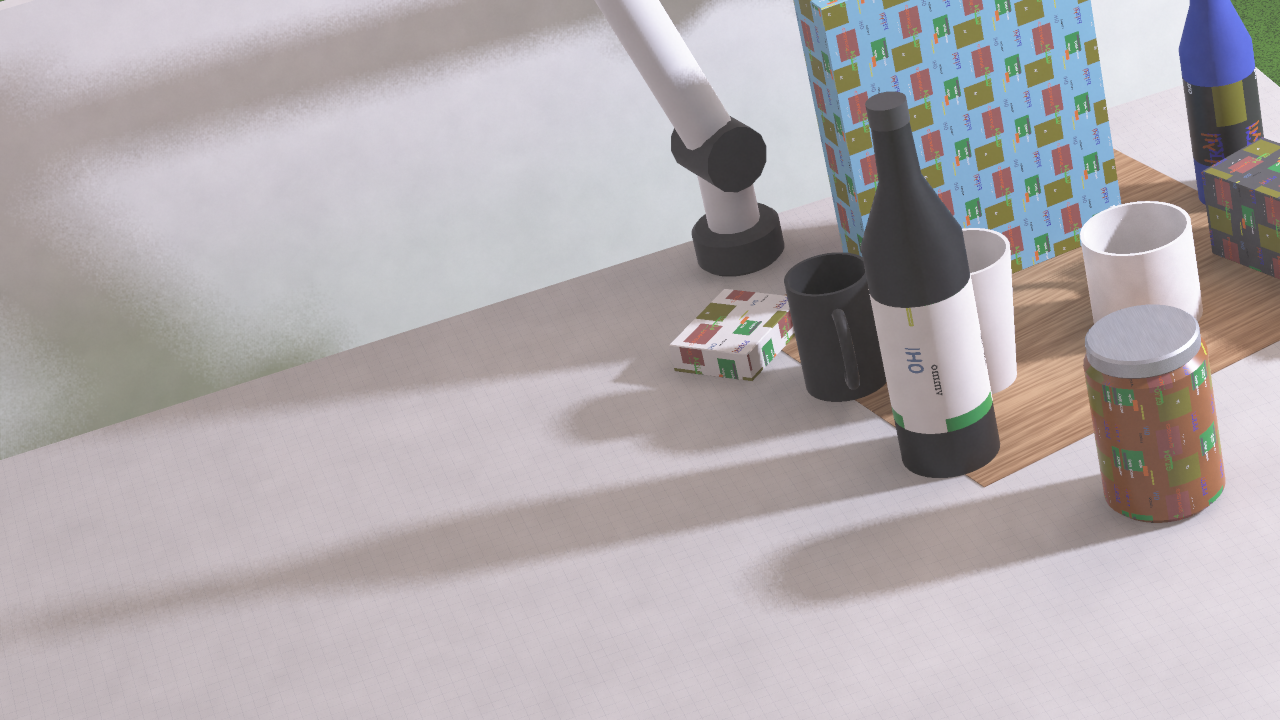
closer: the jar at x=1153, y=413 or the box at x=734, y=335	the jar
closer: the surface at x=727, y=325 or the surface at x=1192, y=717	the surface at x=1192, y=717
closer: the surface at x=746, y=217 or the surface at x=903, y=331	the surface at x=903, y=331
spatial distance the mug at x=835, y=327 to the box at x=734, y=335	0.13 m
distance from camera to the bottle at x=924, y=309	2.45 m
